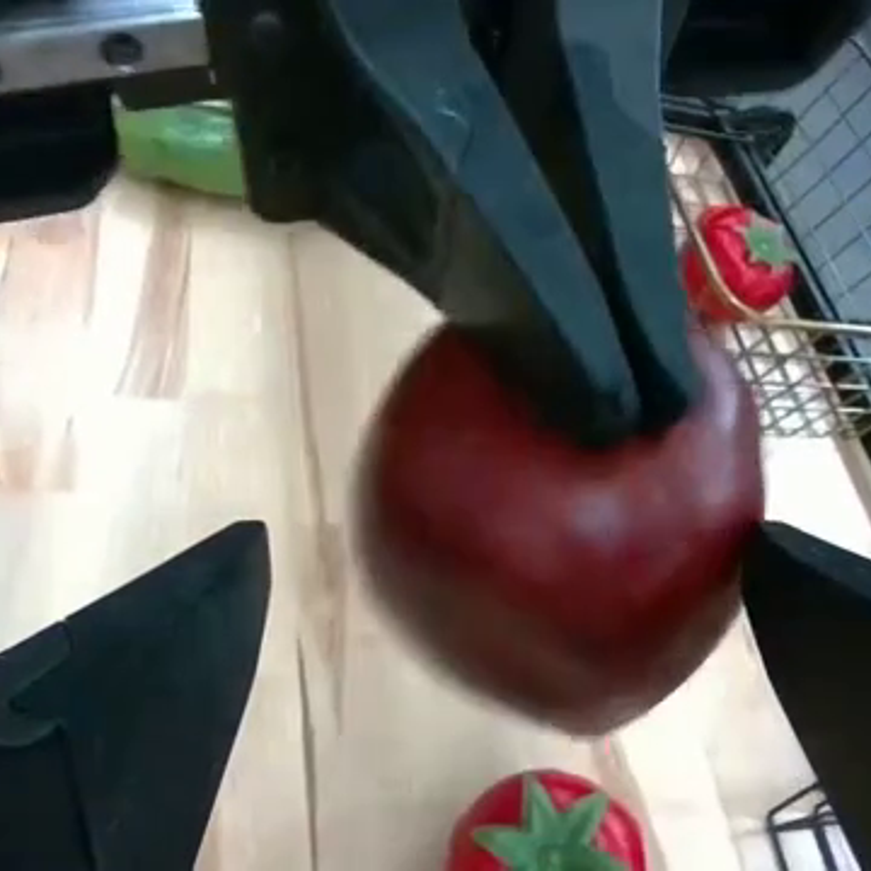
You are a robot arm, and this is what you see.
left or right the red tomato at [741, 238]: Right.
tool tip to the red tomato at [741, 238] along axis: 38 cm.
